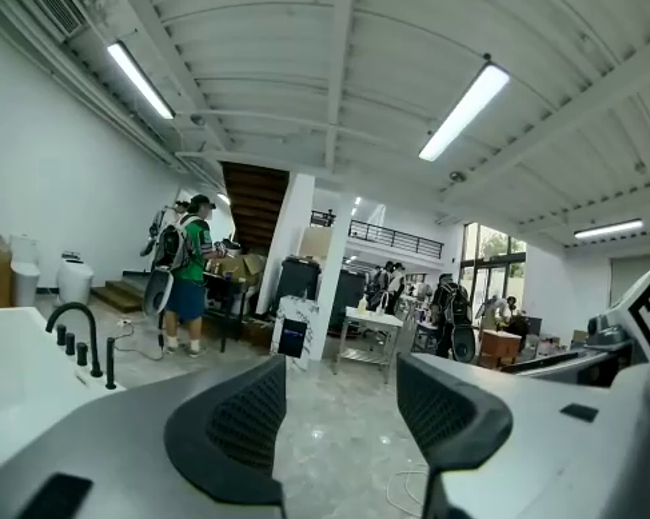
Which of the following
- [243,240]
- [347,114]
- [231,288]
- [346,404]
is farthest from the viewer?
[243,240]

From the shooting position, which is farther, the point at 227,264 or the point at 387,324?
the point at 227,264

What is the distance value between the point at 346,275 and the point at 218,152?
2855mm

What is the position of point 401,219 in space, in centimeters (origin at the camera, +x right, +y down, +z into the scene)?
(207.4, -110.9, 521.4)

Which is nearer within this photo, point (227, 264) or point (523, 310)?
point (227, 264)

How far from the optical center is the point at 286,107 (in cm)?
199.5

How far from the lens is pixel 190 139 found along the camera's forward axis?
2.88 metres

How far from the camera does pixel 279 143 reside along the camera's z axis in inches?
111.10

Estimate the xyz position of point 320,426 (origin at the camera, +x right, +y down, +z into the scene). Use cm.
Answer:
(-5.5, 129.5, 130.1)

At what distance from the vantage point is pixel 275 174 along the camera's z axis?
3.37 m

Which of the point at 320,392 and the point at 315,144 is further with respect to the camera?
the point at 315,144

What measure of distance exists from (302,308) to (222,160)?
286.4cm

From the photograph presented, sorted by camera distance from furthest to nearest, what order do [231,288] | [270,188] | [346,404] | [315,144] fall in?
[270,188], [315,144], [231,288], [346,404]

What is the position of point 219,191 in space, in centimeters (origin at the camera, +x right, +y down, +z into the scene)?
(-254.7, -162.5, 447.0)

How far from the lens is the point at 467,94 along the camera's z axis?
983mm

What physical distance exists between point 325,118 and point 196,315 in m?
2.54

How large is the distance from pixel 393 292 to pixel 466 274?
16.692 feet

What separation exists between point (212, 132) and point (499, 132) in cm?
351.4

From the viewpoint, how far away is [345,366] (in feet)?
8.30

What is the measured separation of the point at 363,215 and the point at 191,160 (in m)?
4.14

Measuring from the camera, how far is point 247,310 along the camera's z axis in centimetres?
297.8

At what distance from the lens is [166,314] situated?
5.759ft

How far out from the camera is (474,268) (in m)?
6.22
